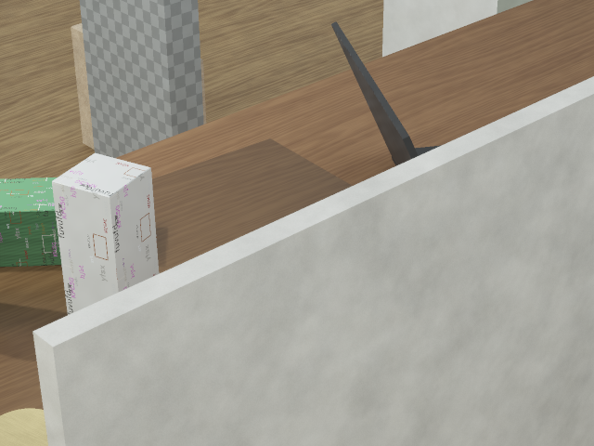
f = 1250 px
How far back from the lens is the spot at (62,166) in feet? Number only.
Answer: 10.8
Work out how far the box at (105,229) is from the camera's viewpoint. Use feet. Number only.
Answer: 4.0
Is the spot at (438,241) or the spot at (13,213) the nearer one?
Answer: spot at (438,241)
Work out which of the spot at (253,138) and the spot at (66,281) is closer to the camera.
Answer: spot at (66,281)
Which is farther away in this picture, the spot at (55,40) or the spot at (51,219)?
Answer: spot at (55,40)
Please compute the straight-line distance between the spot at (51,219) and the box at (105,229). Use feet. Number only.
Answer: 0.9
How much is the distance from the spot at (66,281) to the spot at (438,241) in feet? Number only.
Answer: 1.7
